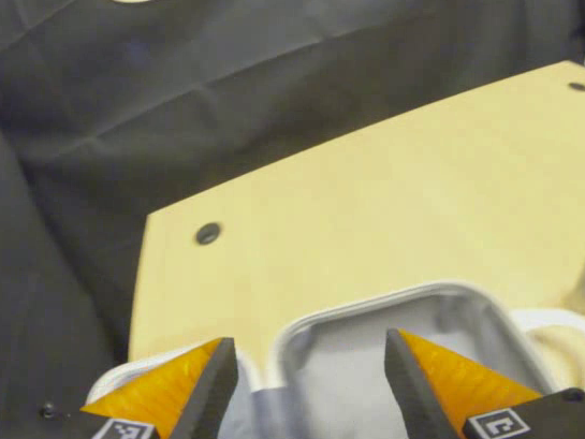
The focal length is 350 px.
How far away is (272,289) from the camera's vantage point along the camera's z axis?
1.569 feet

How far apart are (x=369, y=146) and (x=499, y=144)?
0.274m

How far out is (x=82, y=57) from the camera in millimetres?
714

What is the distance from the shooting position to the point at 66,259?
3.207 ft

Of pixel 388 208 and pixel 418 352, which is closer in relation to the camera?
pixel 418 352

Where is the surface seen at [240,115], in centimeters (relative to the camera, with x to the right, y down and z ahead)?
(-13.7, -31.0, 85.9)

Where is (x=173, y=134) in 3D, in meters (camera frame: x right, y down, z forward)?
(-0.327, -0.258, 0.870)

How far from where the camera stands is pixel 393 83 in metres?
0.842

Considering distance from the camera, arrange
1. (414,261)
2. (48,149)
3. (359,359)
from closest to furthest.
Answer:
(359,359) → (414,261) → (48,149)

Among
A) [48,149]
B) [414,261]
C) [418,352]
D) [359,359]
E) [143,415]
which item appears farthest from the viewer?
[48,149]

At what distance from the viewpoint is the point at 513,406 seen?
0.226 ft

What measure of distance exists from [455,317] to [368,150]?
1.486 ft

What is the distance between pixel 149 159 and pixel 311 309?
715mm

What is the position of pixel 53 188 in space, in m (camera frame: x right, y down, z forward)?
(-0.766, -0.098, 0.902)

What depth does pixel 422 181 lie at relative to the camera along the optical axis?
55.9 centimetres

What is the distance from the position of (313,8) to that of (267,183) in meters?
0.539

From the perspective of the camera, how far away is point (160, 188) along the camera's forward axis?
952 millimetres

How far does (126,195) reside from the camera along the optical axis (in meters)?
0.961

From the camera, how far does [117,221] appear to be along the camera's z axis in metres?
1.005

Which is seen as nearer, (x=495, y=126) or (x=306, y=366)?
(x=306, y=366)

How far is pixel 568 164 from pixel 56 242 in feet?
4.573

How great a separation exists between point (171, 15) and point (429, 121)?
71.5cm
